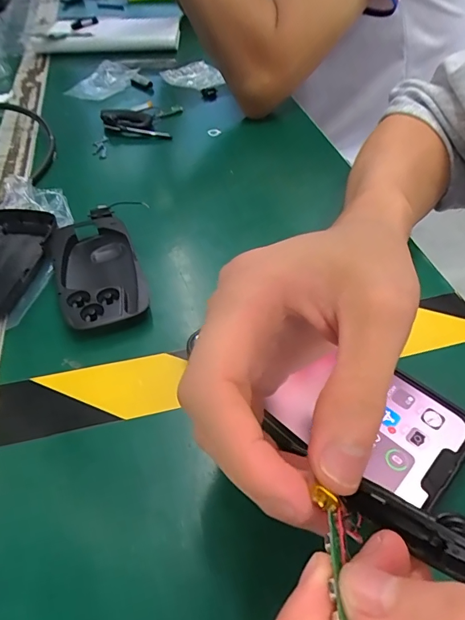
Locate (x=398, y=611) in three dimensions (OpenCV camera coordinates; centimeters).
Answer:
(3.6, 6.4, 8.7)

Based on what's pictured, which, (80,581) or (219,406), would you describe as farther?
(80,581)

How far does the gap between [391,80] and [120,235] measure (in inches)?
18.37

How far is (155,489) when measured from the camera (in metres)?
0.20

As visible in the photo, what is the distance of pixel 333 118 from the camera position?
61.3 cm

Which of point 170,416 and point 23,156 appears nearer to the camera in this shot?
point 170,416

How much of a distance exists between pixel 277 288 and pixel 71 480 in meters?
0.14

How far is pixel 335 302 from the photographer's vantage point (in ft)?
0.47

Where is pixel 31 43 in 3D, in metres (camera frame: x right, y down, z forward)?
(-0.314, -0.417, 0.638)

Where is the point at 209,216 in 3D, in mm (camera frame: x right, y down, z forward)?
(-33, -131, 577)

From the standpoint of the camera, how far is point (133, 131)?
1.438 ft

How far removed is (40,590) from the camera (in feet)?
0.56

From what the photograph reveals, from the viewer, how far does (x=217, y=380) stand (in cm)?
12.1

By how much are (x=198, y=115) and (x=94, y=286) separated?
0.33 meters

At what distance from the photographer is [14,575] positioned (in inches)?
6.84

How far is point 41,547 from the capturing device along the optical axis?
181 mm

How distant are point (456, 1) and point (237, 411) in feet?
2.00

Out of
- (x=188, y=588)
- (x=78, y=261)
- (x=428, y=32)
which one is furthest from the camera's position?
(x=428, y=32)

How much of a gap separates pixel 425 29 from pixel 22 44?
59.5 centimetres

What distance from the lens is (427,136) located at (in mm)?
308

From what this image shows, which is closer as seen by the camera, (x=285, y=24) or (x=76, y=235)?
(x=76, y=235)

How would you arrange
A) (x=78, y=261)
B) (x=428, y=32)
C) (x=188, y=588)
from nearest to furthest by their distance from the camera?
(x=188, y=588), (x=78, y=261), (x=428, y=32)

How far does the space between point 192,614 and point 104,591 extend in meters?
0.04
